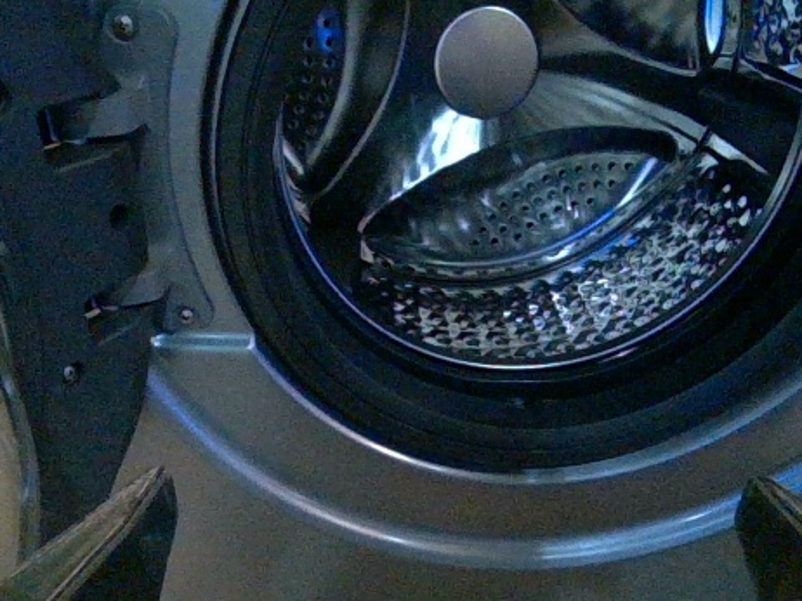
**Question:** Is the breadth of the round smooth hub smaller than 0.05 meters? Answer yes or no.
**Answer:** no

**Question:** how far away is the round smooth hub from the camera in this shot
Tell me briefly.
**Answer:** About 0.718 meters.

